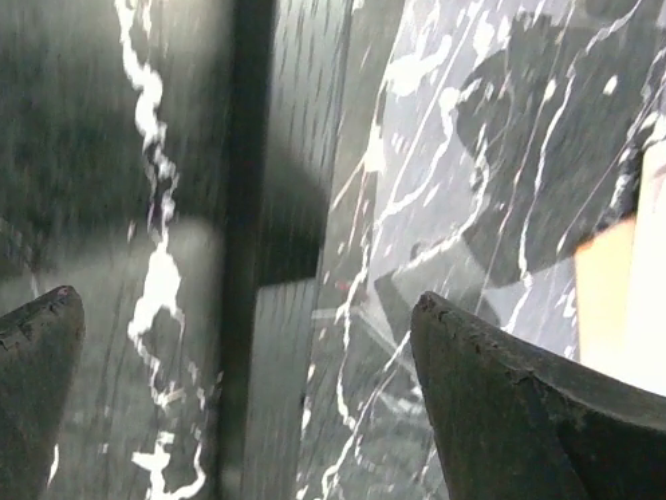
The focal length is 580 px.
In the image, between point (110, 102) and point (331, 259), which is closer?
point (110, 102)

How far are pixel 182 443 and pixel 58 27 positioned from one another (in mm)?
144

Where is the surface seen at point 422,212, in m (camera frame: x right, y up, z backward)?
(0.030, 0.013, -0.202)

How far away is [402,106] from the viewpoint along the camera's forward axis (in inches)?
7.03

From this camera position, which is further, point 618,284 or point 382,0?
point 618,284

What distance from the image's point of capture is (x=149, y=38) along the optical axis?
0.137 m

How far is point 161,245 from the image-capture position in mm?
165

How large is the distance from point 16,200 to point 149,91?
45 mm

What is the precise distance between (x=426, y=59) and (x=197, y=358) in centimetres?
11.8

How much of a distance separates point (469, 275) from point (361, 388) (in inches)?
2.34

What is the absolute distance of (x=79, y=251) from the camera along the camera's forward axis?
0.154m

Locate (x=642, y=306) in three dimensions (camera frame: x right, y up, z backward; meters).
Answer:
(0.137, -0.025, -0.279)

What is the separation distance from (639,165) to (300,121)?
0.488 ft

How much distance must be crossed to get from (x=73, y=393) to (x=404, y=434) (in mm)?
141

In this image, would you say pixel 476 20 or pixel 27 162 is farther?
pixel 476 20

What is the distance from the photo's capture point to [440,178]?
0.650 feet

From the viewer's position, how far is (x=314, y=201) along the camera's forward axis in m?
0.174

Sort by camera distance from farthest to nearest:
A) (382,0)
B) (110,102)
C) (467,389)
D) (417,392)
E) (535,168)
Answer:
(417,392) → (535,168) → (382,0) → (110,102) → (467,389)

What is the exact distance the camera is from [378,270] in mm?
205

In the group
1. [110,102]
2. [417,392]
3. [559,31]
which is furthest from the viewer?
[417,392]

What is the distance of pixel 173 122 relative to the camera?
0.150 meters

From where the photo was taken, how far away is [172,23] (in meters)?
0.138

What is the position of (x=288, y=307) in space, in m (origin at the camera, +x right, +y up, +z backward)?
(-0.015, -0.018, -0.187)
